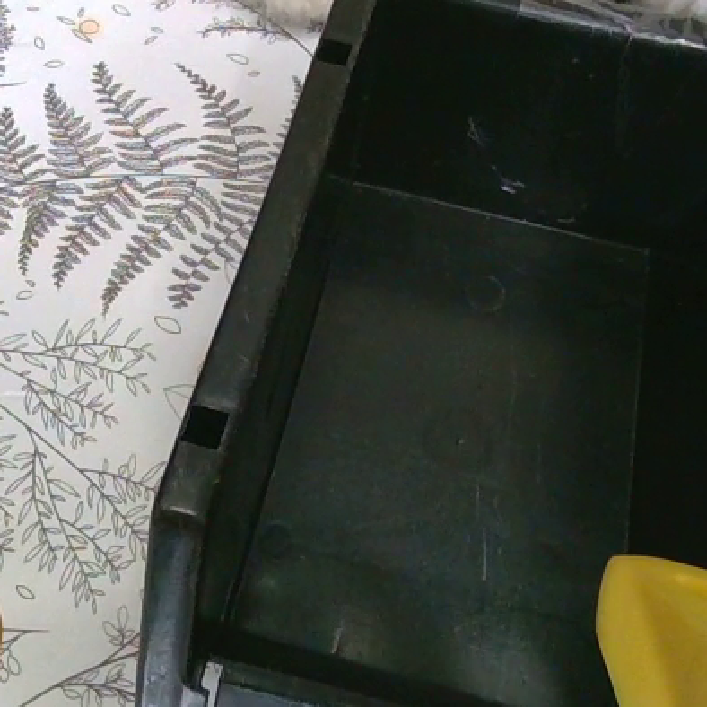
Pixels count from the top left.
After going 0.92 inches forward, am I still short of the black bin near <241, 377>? yes
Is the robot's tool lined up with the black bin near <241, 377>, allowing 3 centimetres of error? yes
